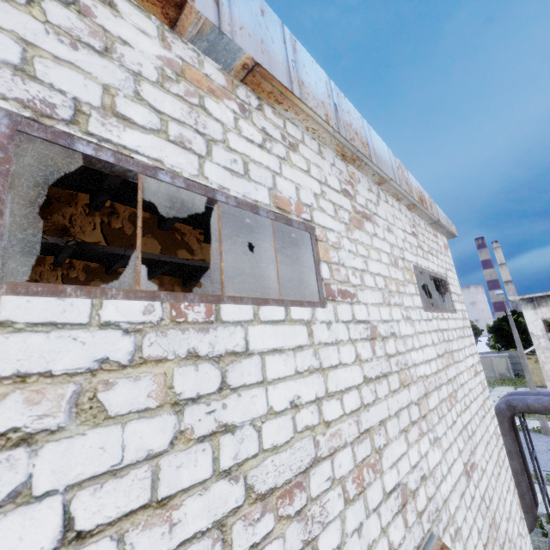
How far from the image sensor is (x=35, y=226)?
17.1 feet

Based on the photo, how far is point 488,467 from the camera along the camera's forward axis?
6227 millimetres

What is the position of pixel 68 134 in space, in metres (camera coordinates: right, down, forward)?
(-1.31, -0.89, 1.74)

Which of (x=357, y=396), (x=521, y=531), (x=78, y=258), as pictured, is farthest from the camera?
(x=78, y=258)

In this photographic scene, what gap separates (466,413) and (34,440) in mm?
7514

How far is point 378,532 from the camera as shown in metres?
2.90

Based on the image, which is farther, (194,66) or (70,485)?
(194,66)

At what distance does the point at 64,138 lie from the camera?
5.65ft

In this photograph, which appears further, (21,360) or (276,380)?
(276,380)

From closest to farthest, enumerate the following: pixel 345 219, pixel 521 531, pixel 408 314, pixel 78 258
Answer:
pixel 345 219 → pixel 408 314 → pixel 521 531 → pixel 78 258

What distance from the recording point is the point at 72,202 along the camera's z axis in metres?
5.76

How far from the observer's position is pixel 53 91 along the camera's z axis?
172cm

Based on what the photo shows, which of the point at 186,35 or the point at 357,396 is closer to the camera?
the point at 186,35

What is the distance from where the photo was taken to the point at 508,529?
20.1 feet

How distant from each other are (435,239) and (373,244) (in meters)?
4.62

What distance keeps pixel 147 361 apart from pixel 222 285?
272 inches

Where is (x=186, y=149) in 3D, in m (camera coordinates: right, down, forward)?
(-0.76, -1.08, 2.36)

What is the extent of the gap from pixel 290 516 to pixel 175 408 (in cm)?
137

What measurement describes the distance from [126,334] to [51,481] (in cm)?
73

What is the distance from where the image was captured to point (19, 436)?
1255 millimetres

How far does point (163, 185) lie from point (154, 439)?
70.9 inches

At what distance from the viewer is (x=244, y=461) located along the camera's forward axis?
201cm

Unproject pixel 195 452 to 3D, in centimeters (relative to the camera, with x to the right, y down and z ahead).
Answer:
(-52, 115, 179)
